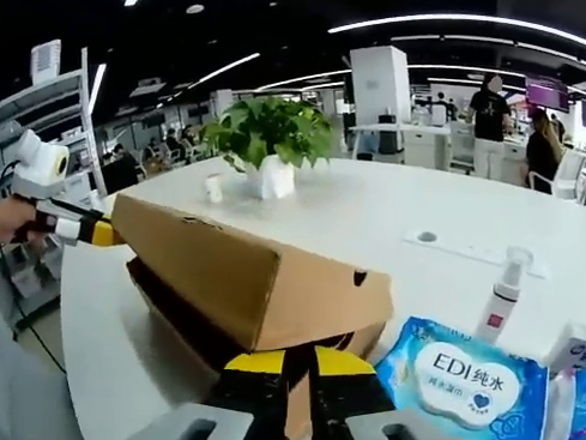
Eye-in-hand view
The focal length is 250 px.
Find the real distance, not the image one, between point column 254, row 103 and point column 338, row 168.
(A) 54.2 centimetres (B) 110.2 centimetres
A
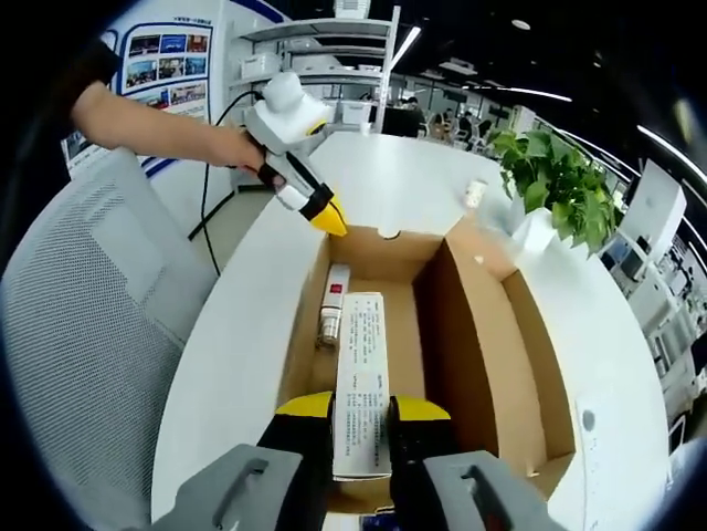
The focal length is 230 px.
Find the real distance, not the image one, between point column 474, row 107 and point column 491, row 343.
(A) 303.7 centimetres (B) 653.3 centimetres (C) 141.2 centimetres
B
